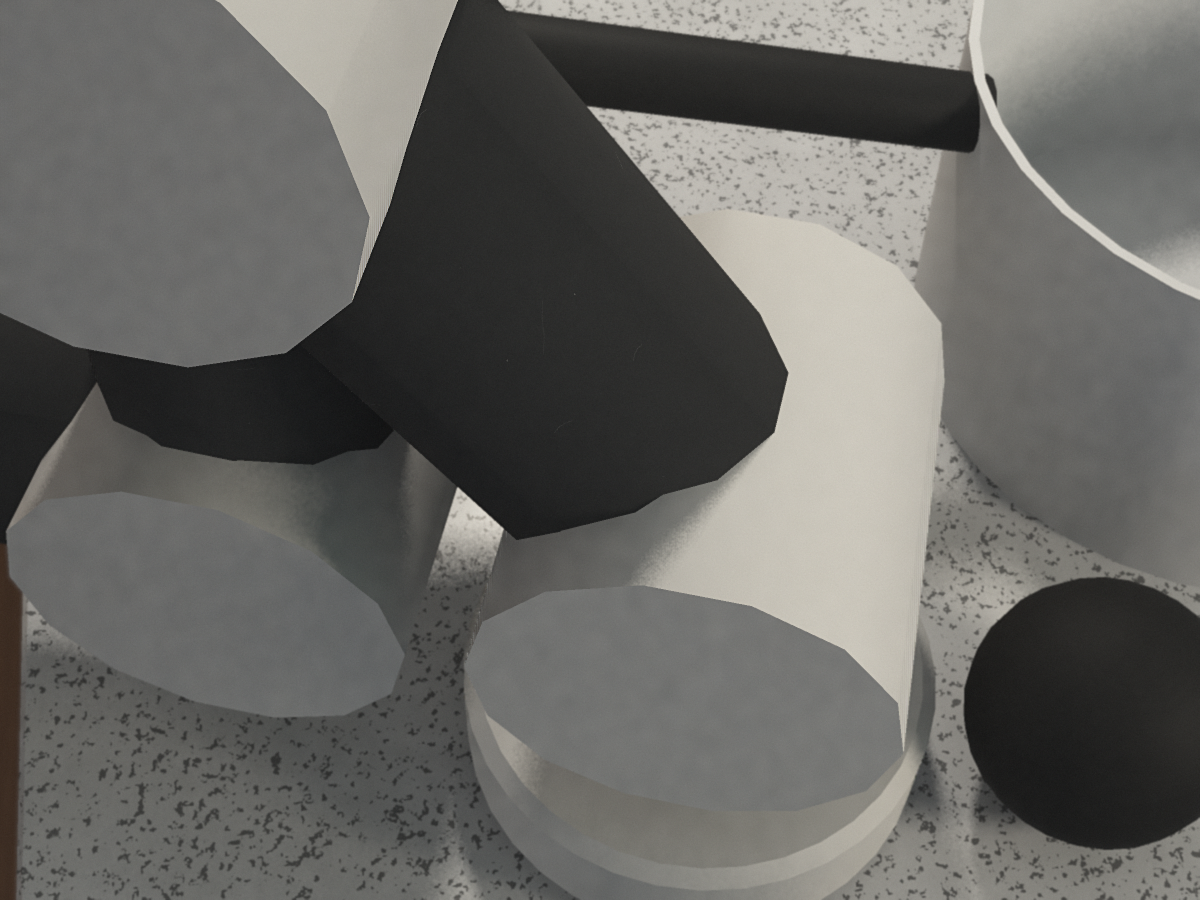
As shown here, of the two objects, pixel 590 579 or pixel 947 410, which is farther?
pixel 947 410

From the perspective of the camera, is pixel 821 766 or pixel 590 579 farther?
pixel 821 766

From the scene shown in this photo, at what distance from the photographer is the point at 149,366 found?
337 millimetres

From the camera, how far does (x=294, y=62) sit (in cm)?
23.9

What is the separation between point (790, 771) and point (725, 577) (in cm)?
6.8

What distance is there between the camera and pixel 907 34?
0.648m

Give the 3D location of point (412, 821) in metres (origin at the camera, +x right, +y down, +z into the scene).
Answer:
(-0.050, 0.099, 0.454)

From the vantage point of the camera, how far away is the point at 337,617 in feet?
1.245

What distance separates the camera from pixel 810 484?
1.133 feet

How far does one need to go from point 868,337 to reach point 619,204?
0.263 ft

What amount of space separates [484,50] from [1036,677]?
214mm

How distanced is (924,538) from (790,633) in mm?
67

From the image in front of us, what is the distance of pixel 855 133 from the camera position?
46.1 cm

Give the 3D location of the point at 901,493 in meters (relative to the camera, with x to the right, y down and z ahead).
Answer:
(0.065, 0.009, 0.364)

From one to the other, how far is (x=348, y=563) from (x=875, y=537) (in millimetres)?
112

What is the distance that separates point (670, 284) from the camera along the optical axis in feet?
1.077

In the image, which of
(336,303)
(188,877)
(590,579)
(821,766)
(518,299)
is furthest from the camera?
(188,877)

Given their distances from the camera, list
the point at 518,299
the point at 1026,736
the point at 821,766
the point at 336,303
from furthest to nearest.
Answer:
the point at 1026,736
the point at 821,766
the point at 518,299
the point at 336,303

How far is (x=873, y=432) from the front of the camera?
0.361m

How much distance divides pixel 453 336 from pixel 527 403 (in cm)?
2.1

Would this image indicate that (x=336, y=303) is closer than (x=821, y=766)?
Yes

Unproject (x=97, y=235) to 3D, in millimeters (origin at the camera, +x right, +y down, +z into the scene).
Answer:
(-81, -35, 275)

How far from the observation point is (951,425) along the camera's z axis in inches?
20.94
